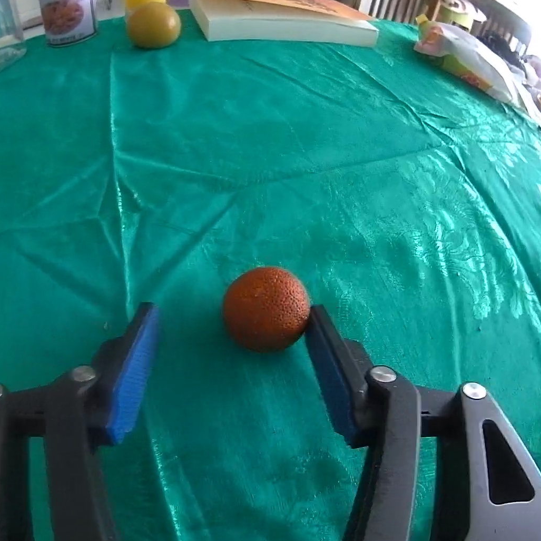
- If the orange at pixel (x=265, y=305) were spun around to face directly toward the yellow-green fruit at pixel (x=154, y=27), which side of the picture would it be facing, right or left?
A) left
B) right
- A)
- Reading the photo as a north-up map, which of the orange at pixel (x=265, y=305) or the yellow-green fruit at pixel (x=154, y=27) would you reach first when walking in from its northern edge?
A) the orange
B) the yellow-green fruit
- B)
- Suppose the yellow-green fruit at pixel (x=154, y=27) is to be moved into the orange at pixel (x=265, y=305)'s column of the photo. Is the needed shift toward the left?
A) no
B) yes
- A)
- Would it be correct to say the yellow-green fruit at pixel (x=154, y=27) sits farther from the lens than the orange at pixel (x=265, y=305)?
A) no
B) yes
- B)
- If a radar at the camera scanned the scene, which of the thick book or the orange at pixel (x=265, y=305) would give the shorter echo delay?
A) the orange
B) the thick book
- A)
